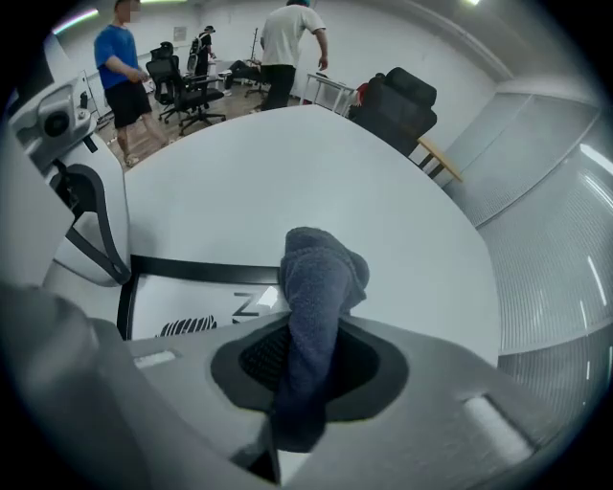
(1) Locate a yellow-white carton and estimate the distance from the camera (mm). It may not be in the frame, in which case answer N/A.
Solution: N/A
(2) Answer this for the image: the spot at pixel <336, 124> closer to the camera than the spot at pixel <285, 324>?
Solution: nope
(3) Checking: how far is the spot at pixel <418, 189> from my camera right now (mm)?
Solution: 341
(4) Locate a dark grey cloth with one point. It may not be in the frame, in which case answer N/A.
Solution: <321, 278>
